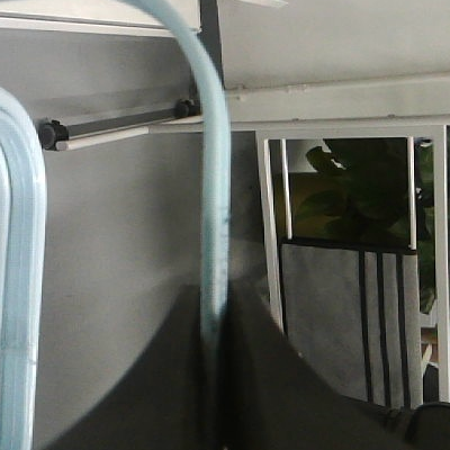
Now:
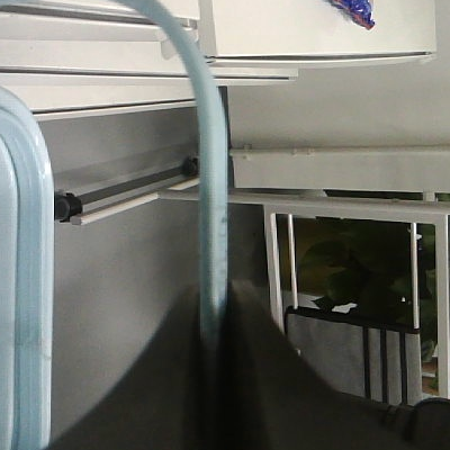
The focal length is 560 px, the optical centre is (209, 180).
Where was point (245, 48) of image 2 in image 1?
out of view
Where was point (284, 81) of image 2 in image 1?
[275, 2]
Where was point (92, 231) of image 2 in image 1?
[79, 159]
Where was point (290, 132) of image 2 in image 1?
[285, 68]
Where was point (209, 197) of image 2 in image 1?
moved
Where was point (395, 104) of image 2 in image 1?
[392, 30]
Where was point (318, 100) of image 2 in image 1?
[313, 32]
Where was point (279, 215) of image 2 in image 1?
[272, 142]
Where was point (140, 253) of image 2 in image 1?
[131, 192]
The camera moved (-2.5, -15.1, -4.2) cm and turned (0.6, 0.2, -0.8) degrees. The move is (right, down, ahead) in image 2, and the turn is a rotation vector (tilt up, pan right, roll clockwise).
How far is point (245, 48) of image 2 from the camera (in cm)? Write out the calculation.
Match in image 1: out of view, so can't triangulate
Depth ≈ 50.6 cm
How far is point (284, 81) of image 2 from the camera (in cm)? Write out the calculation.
Match in image 1: (275, 2)
Lens distortion: small
Without the rotation = (275, 2) rotated by (-0.6, -0.2, 0.8) degrees = (275, 9)
Parallax in y = 9 − 81 = -72 px
Pixels from centre = 9 − 180 = -171 px
Depth = (focal length × move down − pixels from centre × move ahead) / parallax = (560 × (-15.1) − (-171) × (-4.2)) / (-72) = (-8456 − 718.2) / (-72) = -9174.2 / (-72) = 127.4 cm
